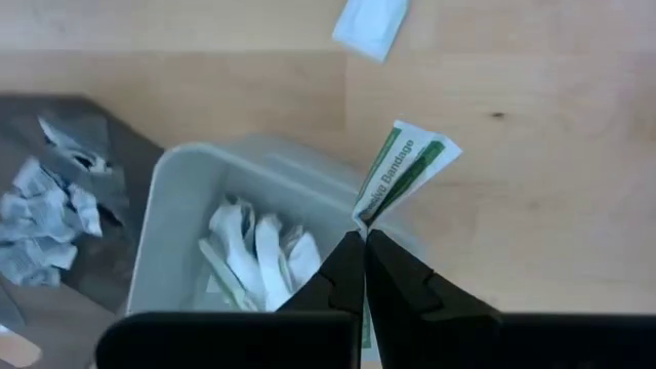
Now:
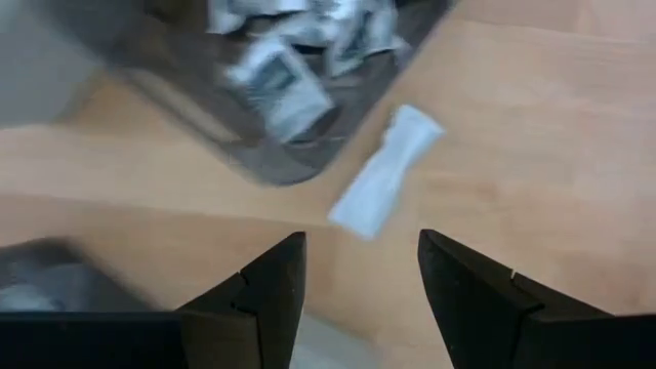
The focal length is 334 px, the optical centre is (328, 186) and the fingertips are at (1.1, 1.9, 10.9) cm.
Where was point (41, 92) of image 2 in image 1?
out of view
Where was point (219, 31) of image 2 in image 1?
out of view
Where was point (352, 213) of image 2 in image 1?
[359, 27]
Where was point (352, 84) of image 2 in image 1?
out of view
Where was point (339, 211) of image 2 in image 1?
[345, 26]
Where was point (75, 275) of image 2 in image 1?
[98, 125]
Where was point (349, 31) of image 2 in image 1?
out of view
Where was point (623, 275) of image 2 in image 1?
out of view
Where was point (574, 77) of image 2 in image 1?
out of view
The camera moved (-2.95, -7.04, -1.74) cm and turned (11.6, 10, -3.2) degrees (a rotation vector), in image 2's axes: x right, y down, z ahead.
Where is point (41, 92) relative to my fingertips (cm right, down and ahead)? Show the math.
In image 1: out of view, so can't triangulate
Depth by eye ≈ 18.9 cm
Right of the camera ≈ -16.5 cm
Down from the camera ≈ -5.4 cm
Offset = (right, down, depth) − fingertips = (-16.5, -5.4, 18.9) − (1.1, 1.9, 10.9) = (-17.6, -7.3, 8.0) cm
Between the fingers? no
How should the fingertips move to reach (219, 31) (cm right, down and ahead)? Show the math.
In image 1: out of view, so can't triangulate
Depth by eye ≈ 20.3 cm
Right of the camera = (x − centre x) × depth / focal length = (219 − 328) × 20.3 / 334 = -6.6 cm
Down from the camera = (y − centre y) × depth / focal length = (31 − 186) × 20.3 / 334 = -9.4 cm
Offset = (right, down, depth) − fingertips = (-6.6, -9.4, 20.3) − (1.1, 1.9, 10.9) = (-7.7, -11.3, 9.4) cm
Between the fingers? no
